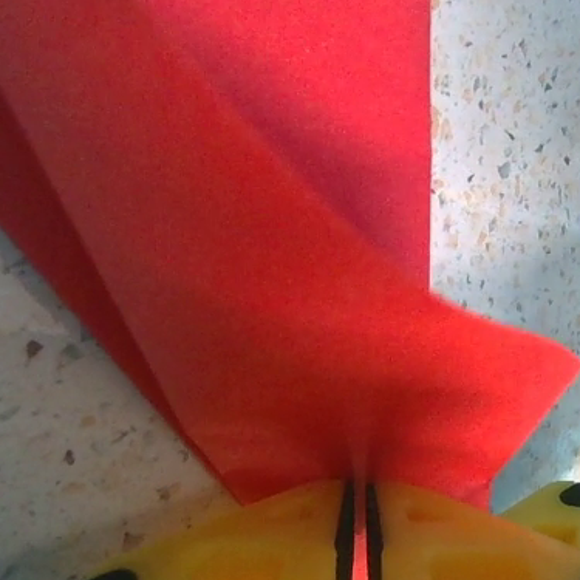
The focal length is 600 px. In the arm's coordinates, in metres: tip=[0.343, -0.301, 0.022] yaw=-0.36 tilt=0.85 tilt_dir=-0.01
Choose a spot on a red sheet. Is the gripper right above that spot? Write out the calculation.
Red sheet: at (141, 98)
Spot straight below the gripper: (358, 506)
Gap right in the image: about -0.028 m
Gap up in the image: about 0.059 m
Image right, in the arm's axes = (cos(yaw), sin(yaw)) = (cos(-0.36), sin(-0.36)) = (0.936, -0.352)
Image up, in the arm's axes = (-sin(yaw), cos(yaw)) = (0.352, 0.936)
Move = gap right * image right + gap up * image up = -0.028 * (0.936, -0.352) + 0.059 * (0.352, 0.936) = (-0.005, 0.065) m
Target = tip + move = (0.343, -0.301) + (-0.005, 0.065) = (0.338, -0.236) m
Length of the move = sqrt((-0.005)^2 + 0.065^2) = 0.065 m
Lined up (within 0.02 m)? 0.065 >= 0.02, so no
